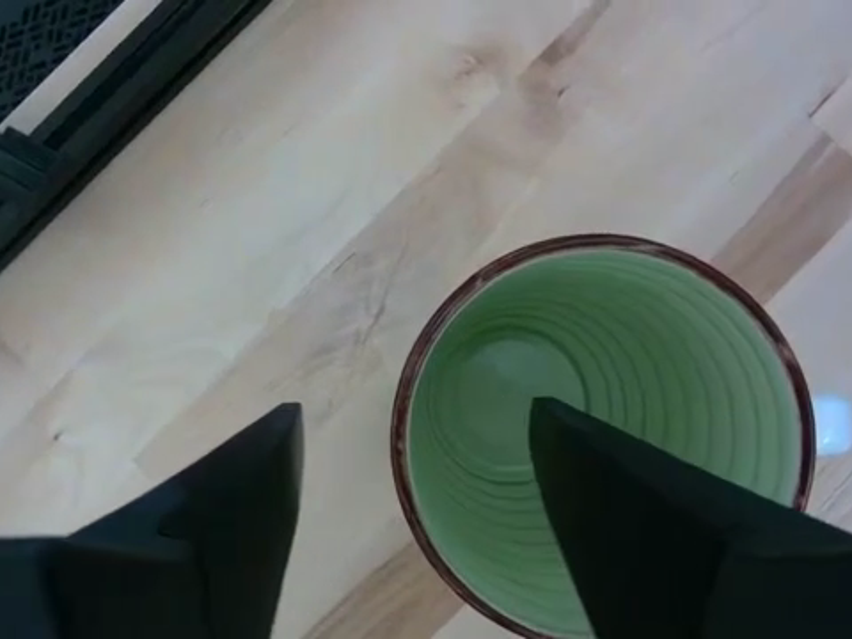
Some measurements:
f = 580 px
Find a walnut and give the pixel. I don't see a walnut.
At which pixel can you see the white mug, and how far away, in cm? No white mug in view, so I can't say.
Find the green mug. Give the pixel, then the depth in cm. (657, 364), 15.8 cm
